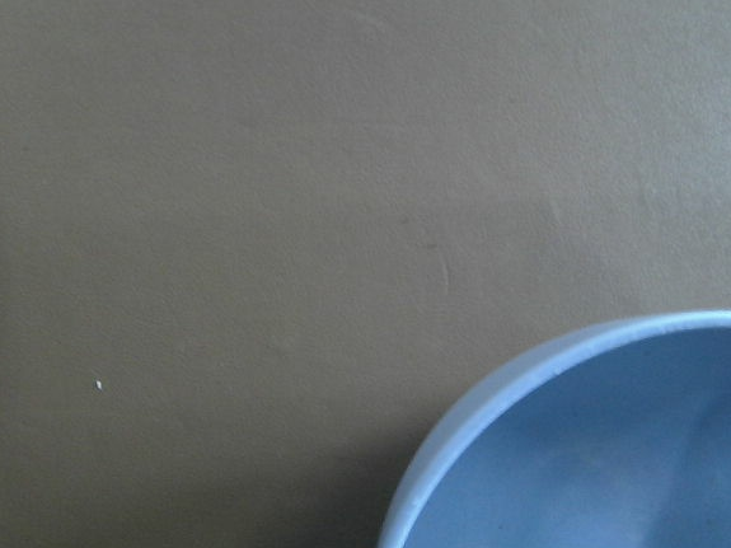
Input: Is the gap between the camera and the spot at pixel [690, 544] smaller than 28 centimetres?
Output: yes
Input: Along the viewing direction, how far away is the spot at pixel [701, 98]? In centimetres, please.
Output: Around 17.0 centimetres.
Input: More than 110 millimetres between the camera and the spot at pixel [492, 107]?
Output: yes
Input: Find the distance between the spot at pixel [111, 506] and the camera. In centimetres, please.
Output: It's 16.3 centimetres away.
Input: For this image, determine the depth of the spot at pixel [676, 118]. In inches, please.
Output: It's roughly 6.7 inches from the lens.
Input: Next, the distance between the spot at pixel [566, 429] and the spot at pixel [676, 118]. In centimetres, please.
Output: It's about 9.4 centimetres.
